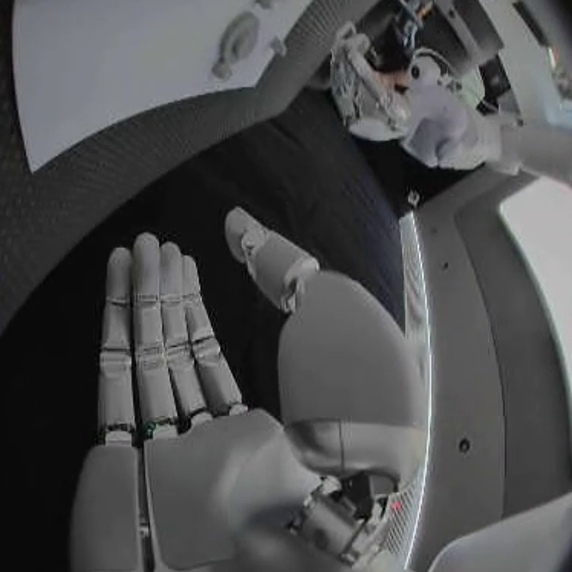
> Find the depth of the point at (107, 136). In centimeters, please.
About 13.4 cm.
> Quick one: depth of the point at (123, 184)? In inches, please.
Roughly 8.2 in from the viewpoint.
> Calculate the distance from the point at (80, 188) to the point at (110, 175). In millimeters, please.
Best guess: 45 mm.
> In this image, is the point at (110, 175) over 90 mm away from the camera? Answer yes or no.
yes
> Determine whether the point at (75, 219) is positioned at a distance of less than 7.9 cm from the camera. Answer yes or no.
no
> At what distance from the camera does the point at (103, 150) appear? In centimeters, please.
13.9 cm or so.
